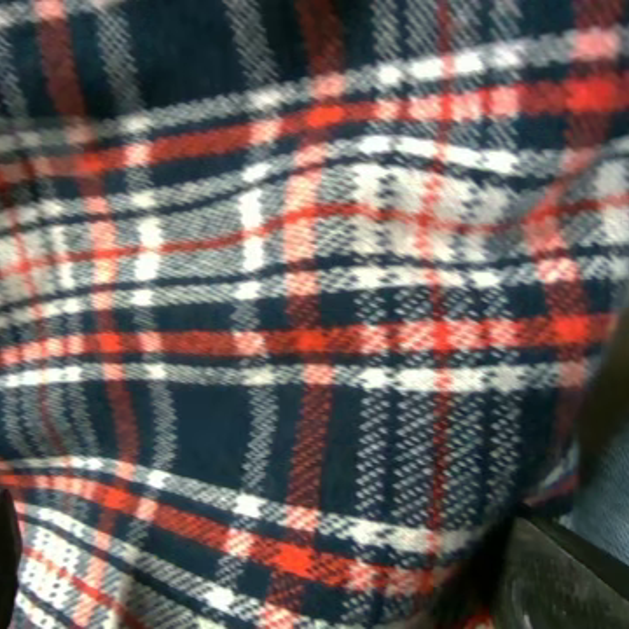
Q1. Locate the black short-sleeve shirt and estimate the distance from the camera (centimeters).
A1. I can't see the black short-sleeve shirt here.

Q2. Give the along-axis distance from the fingertip plane to the plaid shirt located at <250, 262>. Use a full sentence.
A2. Depth-wise, along the approach, the plaid shirt located at <250, 262> lies in front of the fingers by 2.0 cm.

